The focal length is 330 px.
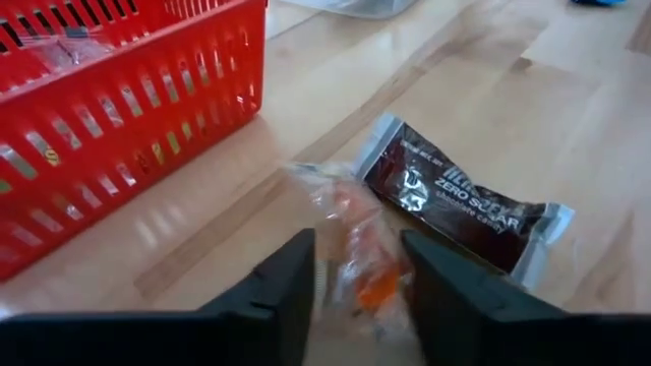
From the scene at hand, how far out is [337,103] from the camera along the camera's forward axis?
175 millimetres

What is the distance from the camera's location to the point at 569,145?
14.5 cm

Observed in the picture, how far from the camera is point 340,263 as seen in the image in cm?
10.5

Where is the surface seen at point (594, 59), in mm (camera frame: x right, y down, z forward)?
(158, -76, 194)

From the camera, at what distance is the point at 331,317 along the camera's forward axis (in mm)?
98

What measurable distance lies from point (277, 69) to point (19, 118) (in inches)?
5.42

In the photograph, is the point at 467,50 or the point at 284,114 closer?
the point at 284,114

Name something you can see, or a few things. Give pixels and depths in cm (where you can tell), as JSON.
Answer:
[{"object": "orange clear-wrapped sweet", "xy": [358, 249]}, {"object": "dark brown mini bar", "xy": [468, 203], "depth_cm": 10.6}]

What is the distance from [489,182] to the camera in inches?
5.23

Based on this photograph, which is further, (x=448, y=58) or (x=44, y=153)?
(x=448, y=58)

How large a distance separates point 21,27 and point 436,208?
7.96 inches

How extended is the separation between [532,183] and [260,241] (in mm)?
109

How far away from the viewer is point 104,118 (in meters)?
0.102

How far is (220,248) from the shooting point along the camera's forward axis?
0.385 ft

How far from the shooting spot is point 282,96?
18.1 centimetres

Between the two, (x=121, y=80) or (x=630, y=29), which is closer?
(x=121, y=80)

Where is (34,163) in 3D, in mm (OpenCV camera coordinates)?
(-84, -7, 93)

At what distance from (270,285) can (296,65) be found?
16.6 centimetres
